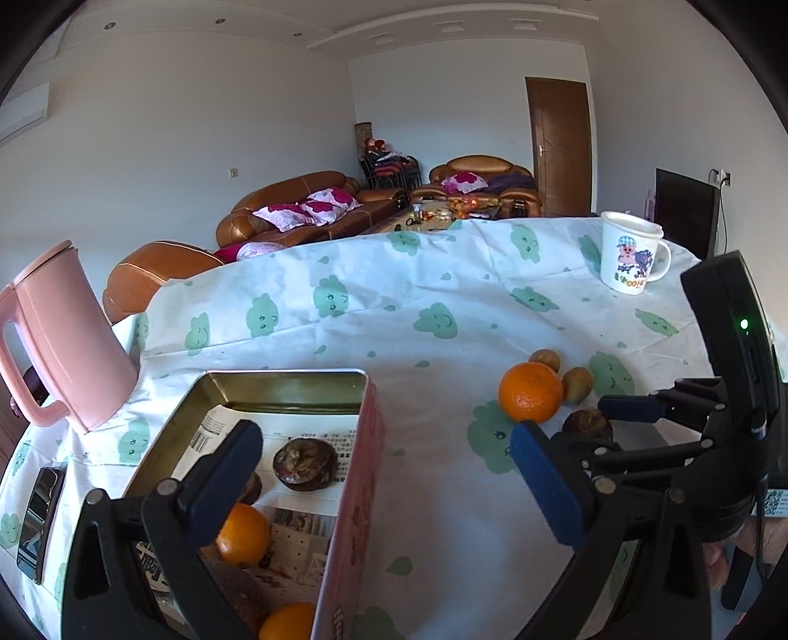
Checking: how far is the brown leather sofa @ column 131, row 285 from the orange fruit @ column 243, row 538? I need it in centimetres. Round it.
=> 144
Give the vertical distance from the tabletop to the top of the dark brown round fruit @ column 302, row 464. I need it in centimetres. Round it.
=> 2
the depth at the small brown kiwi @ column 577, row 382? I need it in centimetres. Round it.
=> 19
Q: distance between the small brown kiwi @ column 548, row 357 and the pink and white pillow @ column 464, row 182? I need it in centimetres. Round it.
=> 347
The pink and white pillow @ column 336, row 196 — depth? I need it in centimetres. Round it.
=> 285
